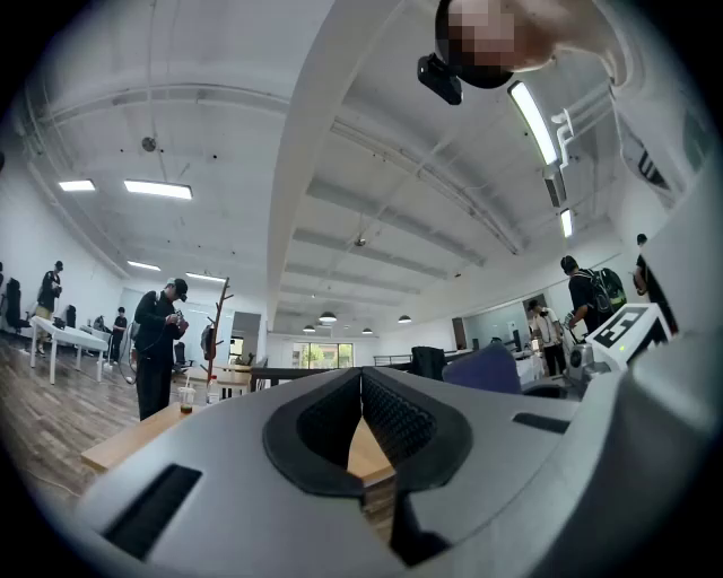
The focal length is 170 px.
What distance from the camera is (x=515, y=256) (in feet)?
14.42

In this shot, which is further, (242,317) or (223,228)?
(242,317)

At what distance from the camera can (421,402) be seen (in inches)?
2.47

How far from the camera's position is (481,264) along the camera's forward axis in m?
5.03

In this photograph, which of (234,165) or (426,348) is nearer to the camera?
(426,348)

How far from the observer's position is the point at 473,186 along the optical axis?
2.32 m

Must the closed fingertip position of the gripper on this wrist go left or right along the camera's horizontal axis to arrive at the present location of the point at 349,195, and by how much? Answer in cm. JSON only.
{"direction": "left", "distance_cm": 21.3}

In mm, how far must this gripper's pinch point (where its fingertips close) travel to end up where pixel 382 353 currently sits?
6615

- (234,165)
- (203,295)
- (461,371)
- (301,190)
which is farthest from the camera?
(203,295)

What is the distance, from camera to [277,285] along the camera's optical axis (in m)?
2.57

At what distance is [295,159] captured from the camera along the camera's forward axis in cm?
85.3

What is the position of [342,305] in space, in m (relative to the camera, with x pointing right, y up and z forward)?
(-0.718, -0.757, 6.625)

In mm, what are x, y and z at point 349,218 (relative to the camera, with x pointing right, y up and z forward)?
(-237, 1399, 3375)

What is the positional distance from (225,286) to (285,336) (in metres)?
5.12

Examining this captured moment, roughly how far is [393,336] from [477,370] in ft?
22.17

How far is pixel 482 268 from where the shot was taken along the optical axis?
5284mm

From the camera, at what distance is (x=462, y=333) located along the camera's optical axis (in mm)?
5607

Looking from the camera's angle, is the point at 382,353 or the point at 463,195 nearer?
the point at 463,195

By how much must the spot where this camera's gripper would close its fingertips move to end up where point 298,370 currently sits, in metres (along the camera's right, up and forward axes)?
(-0.470, -0.576, 1.038)

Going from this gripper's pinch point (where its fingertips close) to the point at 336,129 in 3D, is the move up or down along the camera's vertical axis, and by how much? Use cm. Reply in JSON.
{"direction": "up", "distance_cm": 191.1}

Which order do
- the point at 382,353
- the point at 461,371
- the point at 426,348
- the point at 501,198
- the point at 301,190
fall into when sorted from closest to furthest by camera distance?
the point at 461,371 → the point at 301,190 → the point at 426,348 → the point at 501,198 → the point at 382,353

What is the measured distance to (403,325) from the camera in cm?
664.1

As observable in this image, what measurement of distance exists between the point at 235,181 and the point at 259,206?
65.8cm

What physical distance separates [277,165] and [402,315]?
21.977 feet

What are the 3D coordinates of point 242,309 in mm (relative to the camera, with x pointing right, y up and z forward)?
(-3605, -724, 4554)

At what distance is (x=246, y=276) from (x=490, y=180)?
6.62 meters

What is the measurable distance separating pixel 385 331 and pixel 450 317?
2.54 metres
